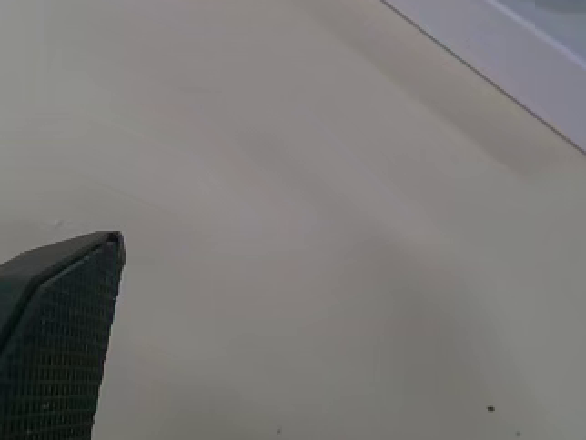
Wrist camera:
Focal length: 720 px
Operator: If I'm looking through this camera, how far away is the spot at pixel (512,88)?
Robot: 202 millimetres
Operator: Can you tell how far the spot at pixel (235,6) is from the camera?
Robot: 204 millimetres
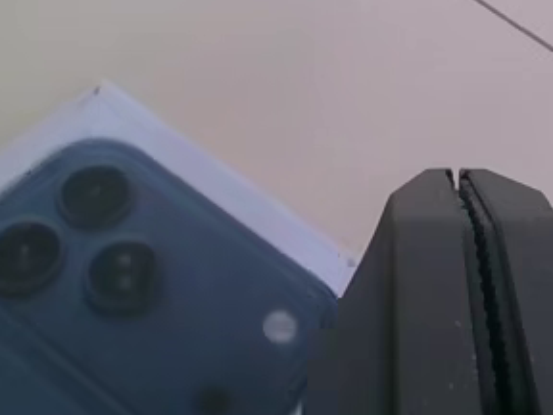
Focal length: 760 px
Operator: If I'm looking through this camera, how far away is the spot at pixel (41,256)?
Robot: 162 millimetres
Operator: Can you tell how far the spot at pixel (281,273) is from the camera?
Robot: 165 millimetres
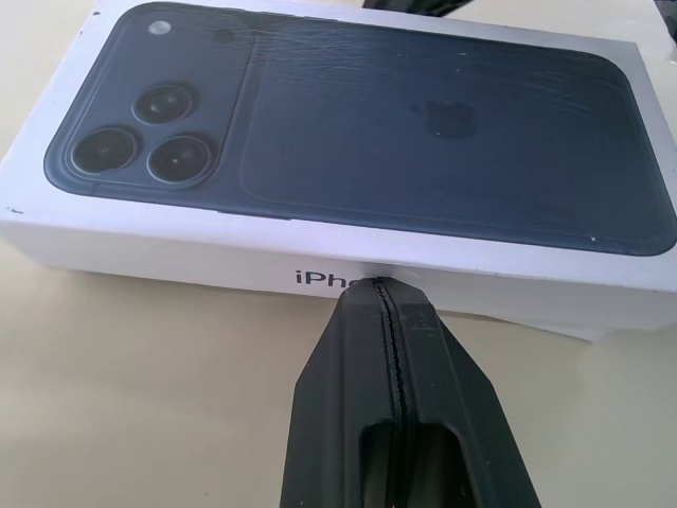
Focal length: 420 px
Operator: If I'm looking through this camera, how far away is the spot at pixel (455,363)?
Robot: 66 millimetres
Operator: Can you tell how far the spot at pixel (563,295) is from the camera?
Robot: 93 millimetres
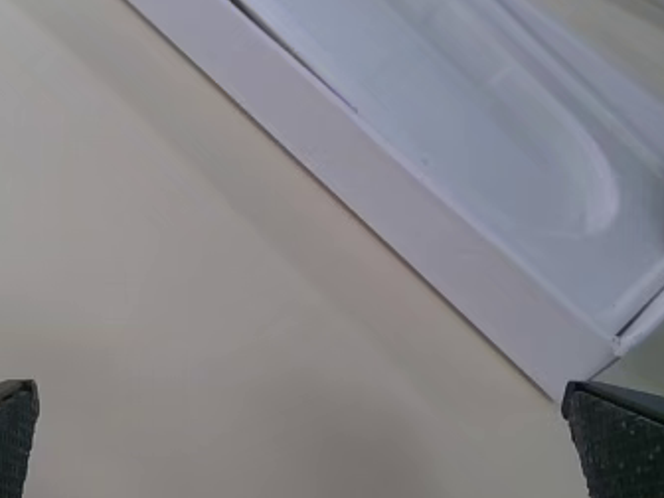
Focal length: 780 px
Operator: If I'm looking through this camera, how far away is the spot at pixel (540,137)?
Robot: 228 millimetres
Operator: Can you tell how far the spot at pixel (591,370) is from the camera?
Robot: 179 millimetres
